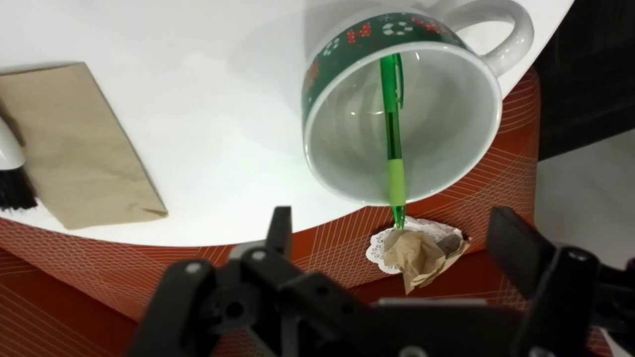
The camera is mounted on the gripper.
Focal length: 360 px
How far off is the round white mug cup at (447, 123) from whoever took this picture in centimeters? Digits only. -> 27
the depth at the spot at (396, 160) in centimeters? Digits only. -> 25
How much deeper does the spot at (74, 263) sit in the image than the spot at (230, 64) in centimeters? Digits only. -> 66
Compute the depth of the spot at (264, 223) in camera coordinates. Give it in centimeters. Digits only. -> 41
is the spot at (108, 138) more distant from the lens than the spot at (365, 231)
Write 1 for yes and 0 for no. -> 0
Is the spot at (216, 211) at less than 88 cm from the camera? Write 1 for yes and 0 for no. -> 1
